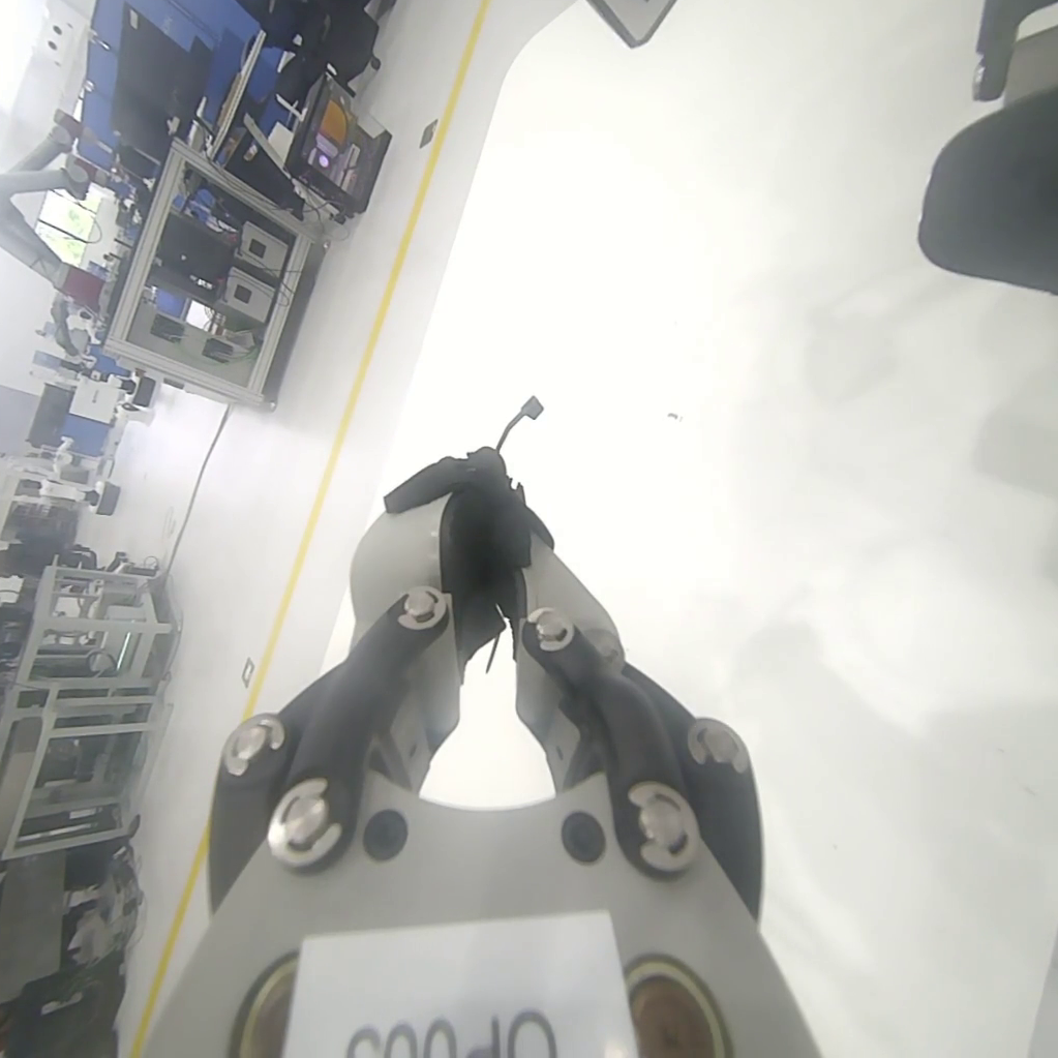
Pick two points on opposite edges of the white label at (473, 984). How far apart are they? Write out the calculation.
Real span: about 3.7 cm
Endpoints: (293, 984), (625, 984)
Span in pixels = 625 - 293 = 332 px
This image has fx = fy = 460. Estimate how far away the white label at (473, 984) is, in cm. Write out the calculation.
Distance from the camera = focal length * real span / span in pixels = 460 * 3.7 / 332 = 5.1 cm
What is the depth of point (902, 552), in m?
0.23
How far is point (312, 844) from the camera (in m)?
0.06
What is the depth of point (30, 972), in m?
2.65
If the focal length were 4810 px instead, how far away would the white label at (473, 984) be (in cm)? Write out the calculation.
Distance from the camera = focal length * real span / span in pixels = 4810 * 3.7 / 332 = 53.6 cm
